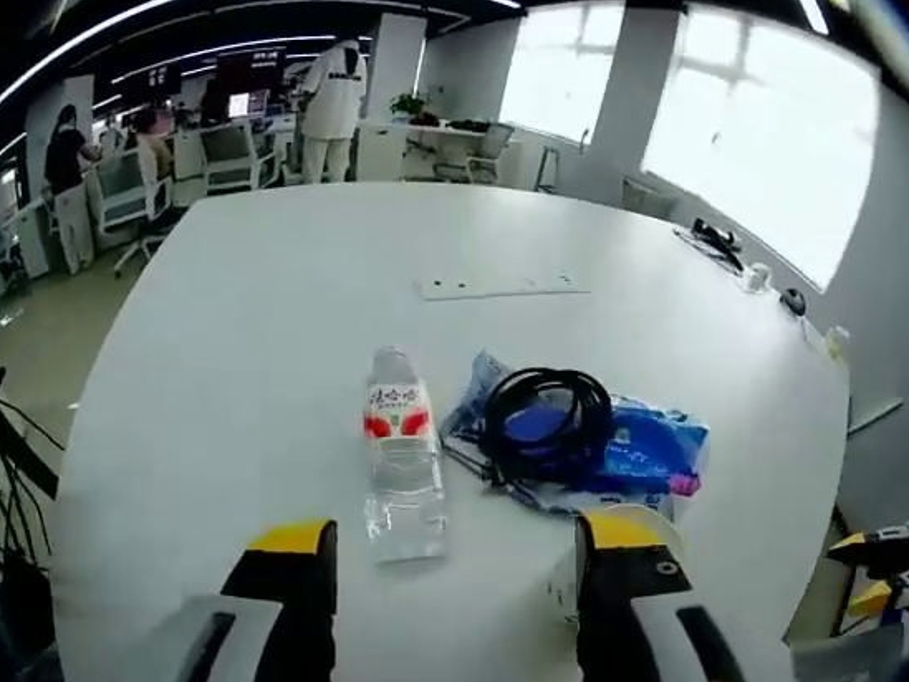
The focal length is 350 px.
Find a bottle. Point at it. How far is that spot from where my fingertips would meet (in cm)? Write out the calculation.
Where the fingertips would meet: pixel (448, 501), depth ≈ 12.4 cm
Bottle: pixel (406, 499), depth ≈ 19.3 cm
Forward = object depth − fingertip depth = 19.3 − 12.4 = 6.9 cm
Right of the fingertips ≈ -2.6 cm
Down from the fingertips ≈ 2.7 cm
Straight-line distance = √(forward² + right² + down²) = √(6.9² + (-2.6)² + 2.7²) = 7.9 cm
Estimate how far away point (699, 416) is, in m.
0.366
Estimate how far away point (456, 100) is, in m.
4.503
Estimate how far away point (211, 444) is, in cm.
23.4
